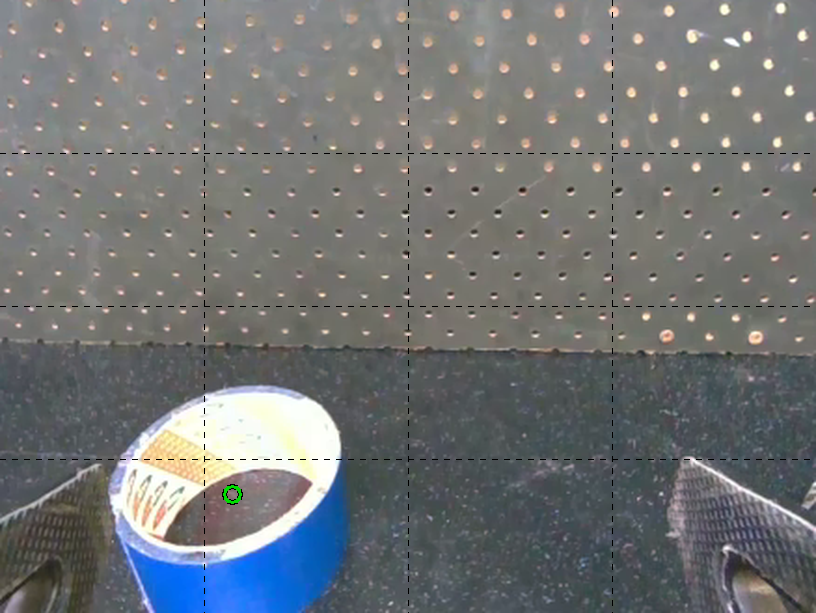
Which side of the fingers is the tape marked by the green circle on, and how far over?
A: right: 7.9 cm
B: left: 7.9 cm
B
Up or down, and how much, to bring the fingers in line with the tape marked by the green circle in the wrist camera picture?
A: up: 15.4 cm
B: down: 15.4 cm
B
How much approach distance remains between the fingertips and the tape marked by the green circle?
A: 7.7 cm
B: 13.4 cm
B
